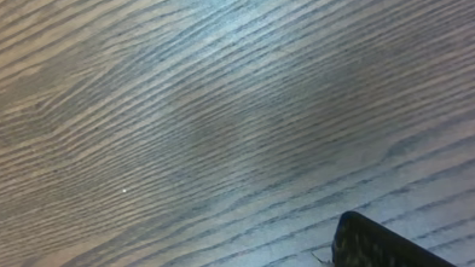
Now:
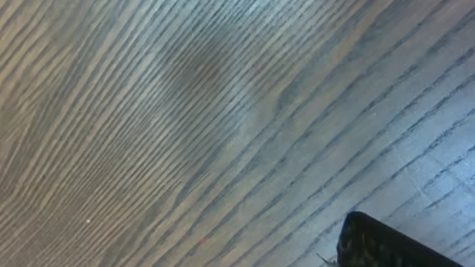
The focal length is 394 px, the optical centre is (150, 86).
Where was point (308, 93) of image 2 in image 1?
[425, 152]
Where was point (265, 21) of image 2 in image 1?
[417, 67]
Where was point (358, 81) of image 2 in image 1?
out of view
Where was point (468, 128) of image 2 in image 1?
out of view
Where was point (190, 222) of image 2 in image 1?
[236, 231]
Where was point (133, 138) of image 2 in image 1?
[218, 126]
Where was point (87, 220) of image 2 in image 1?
[123, 189]
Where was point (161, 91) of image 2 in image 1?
[272, 92]
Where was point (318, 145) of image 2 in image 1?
[409, 205]
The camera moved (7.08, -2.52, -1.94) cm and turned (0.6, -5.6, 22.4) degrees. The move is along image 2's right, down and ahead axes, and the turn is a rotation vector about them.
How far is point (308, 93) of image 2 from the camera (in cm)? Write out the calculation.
In image 1: (425, 152)
Lens distortion: small
With the camera's turn undone = (425, 152) rotated by (-0.6, 5.6, -22.4) degrees = (492, 35)
Parallax in x = 492 - 308 = 184 px
Pixels from centre = 492 - 150 = 342 px
Depth = (focal length * move right - pixels from centre * move ahead) / parallax = (394 * 7.08 - 342 * (-1.94)) / 184 = (2789.52 - (-663.48)) / 184 = 3453 / 184 = 18.8 cm
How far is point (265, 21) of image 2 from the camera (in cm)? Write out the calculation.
In image 1: (417, 67)
Lens distortion: small
With the camera's turn undone = (417, 67) rotated by (-0.6, 5.6, -22.4) degrees = (446, -45)
Parallax in x = 446 - 265 = 181 px
Pixels from centre = 446 - 150 = 296 px
Depth = (focal length * move right - pixels from centre * move ahead) / parallax = (394 * 7.08 - 296 * (-1.94)) / 181 = (2789.52 - (-574.24)) / 181 = 3363.76 / 181 = 18.6 cm
